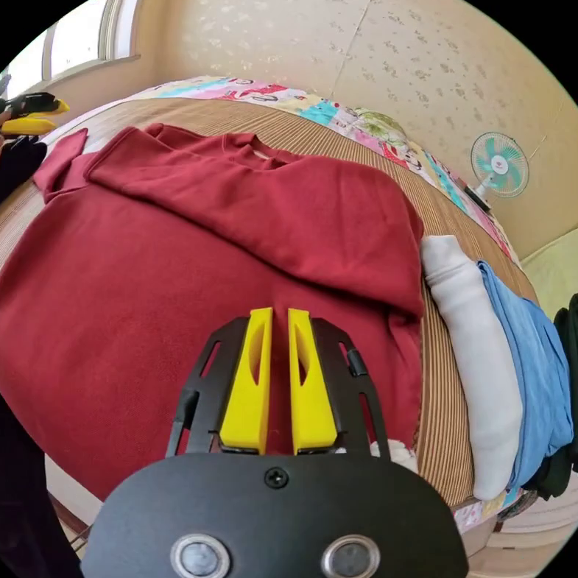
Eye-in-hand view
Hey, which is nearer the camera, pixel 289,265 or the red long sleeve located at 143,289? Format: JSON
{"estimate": "red long sleeve located at 143,289"}
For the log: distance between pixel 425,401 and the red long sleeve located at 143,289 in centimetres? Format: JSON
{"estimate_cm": 25.5}
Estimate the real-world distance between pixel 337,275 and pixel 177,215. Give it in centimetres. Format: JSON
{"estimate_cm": 15.1}
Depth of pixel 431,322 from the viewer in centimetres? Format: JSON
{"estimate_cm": 20.3}
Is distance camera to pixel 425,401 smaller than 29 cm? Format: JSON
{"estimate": true}
